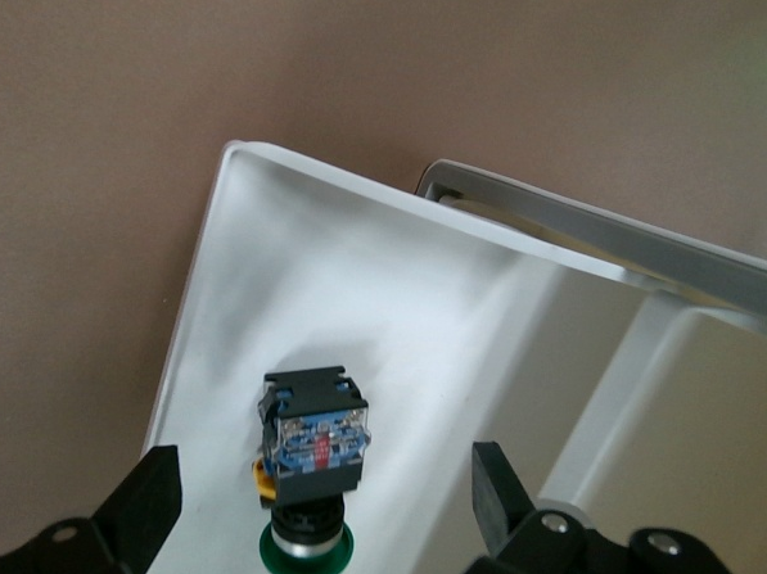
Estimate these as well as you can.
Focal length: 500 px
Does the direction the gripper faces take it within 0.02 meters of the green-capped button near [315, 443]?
yes

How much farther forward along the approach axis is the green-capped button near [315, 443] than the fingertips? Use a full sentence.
For the fingertips to be even with the green-capped button near [315, 443], the arm must advance 0.8 inches.

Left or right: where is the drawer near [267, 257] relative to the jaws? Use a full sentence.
To center on the drawer near [267, 257], the arm must translate left.

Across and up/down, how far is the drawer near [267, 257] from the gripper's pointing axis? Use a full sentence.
It's 0.9 inches left and 2.5 inches up in the gripper's frame.

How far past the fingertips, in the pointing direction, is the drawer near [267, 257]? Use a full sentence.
Measured along the approach axis, the fingertips are short of the drawer near [267, 257] by 0.9 inches.

